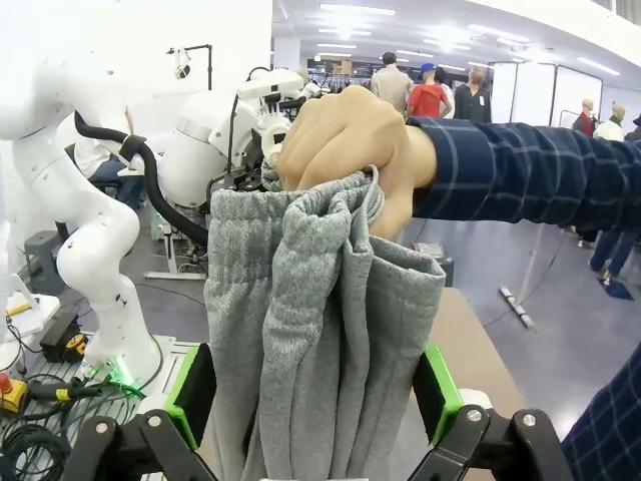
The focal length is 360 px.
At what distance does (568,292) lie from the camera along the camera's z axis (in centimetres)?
245.9

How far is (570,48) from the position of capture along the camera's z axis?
3.912 meters

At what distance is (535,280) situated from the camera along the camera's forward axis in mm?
2624

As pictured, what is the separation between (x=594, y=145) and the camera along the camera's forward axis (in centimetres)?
27.9

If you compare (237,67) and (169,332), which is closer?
(169,332)

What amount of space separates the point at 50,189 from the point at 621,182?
2.761ft

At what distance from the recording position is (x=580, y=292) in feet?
8.027

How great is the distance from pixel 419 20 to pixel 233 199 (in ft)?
18.966

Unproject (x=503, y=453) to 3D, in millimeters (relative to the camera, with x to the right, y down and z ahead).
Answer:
(52, 57, 84)

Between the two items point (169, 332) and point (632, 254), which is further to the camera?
point (632, 254)

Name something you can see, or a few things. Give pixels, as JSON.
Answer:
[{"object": "pants", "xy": [310, 322]}]

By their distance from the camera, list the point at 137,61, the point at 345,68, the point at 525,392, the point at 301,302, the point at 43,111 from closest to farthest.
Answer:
the point at 301,302 < the point at 43,111 < the point at 525,392 < the point at 137,61 < the point at 345,68

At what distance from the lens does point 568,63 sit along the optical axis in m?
4.483

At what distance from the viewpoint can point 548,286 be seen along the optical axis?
99.93 inches

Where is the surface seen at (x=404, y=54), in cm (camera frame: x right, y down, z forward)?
(150.7, -359.7, 580.9)

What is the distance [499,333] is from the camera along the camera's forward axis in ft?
6.751

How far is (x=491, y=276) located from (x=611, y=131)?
1948mm

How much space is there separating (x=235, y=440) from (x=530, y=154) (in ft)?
0.933
